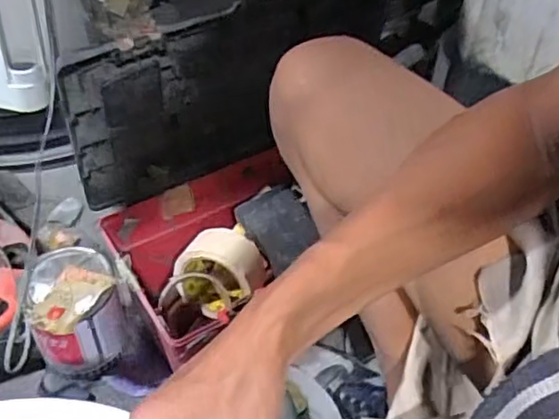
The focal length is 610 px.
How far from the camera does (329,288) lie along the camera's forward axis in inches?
14.31

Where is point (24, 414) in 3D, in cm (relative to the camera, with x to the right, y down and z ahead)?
(-20.4, 16.4, 48.4)

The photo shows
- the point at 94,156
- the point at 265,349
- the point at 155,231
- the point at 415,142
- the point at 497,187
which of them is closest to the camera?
the point at 265,349

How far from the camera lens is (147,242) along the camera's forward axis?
28.88 inches

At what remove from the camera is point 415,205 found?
381mm

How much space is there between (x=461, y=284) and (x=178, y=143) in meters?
0.379

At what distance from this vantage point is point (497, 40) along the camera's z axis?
2.077ft

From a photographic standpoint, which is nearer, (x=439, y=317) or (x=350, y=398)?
(x=439, y=317)

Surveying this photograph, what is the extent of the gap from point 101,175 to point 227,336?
38.6 cm

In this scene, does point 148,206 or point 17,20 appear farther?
point 148,206

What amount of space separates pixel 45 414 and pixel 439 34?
2.970 feet

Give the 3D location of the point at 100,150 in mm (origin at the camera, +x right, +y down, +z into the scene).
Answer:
(-196, -65, 656)

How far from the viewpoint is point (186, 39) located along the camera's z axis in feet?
2.025

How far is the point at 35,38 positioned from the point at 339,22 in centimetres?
35.3

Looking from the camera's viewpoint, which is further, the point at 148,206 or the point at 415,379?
the point at 148,206

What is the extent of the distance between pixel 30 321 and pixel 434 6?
0.801m

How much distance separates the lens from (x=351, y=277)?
371mm

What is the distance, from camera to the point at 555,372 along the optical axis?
1.240 feet

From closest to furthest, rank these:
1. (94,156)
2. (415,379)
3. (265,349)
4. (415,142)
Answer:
(265,349) → (415,142) → (415,379) → (94,156)

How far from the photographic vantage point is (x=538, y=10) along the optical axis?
582 millimetres

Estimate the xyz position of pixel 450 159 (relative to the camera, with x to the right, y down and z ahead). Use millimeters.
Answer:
(108, -32, 387)

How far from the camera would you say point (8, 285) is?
2.296ft

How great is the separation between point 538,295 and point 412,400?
174mm
